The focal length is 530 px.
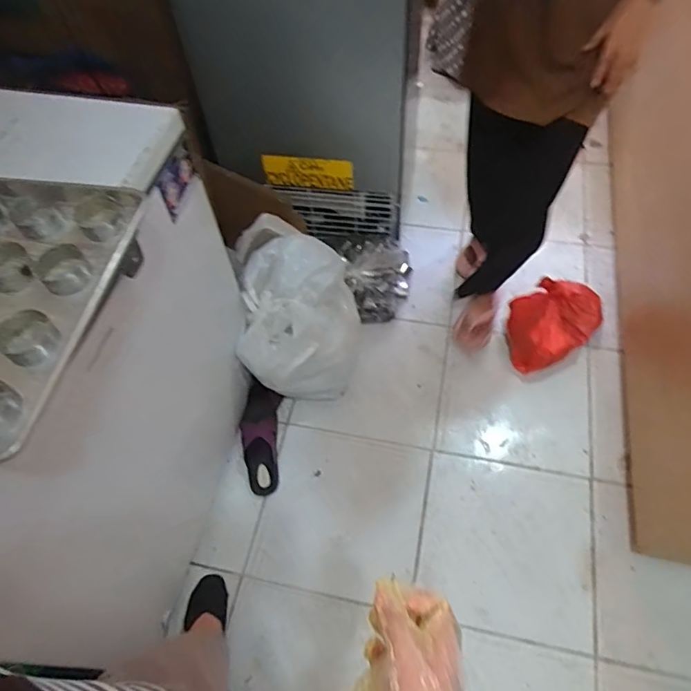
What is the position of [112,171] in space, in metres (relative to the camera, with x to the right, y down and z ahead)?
(-0.452, -0.339, 1.030)

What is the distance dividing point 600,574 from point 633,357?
1.844 ft

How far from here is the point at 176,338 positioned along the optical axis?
90.0 cm

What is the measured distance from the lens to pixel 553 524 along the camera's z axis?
4.182 ft

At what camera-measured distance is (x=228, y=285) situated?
1.232m

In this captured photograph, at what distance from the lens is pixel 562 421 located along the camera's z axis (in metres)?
1.389

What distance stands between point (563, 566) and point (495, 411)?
15.82 inches

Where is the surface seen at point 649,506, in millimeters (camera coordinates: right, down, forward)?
(701, 371, 1224)

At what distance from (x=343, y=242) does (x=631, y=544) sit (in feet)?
3.594

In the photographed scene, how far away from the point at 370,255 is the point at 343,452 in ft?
1.830

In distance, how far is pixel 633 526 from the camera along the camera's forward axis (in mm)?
1235

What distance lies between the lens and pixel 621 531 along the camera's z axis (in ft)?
4.058

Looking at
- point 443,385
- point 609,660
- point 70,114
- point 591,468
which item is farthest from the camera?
point 443,385

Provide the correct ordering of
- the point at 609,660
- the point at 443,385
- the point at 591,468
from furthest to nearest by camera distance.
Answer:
the point at 443,385 > the point at 591,468 > the point at 609,660

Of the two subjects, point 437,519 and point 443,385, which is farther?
point 443,385

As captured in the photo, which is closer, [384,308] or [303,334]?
[303,334]

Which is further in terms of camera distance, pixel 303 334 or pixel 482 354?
pixel 482 354

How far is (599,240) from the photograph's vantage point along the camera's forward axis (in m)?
1.672

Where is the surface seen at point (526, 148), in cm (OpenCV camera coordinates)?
(36.7, -40.0, 107.6)

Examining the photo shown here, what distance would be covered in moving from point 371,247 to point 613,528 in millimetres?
937

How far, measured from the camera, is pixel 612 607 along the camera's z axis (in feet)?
3.883

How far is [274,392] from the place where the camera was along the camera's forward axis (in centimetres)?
138.3

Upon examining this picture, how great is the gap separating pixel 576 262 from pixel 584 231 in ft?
0.366
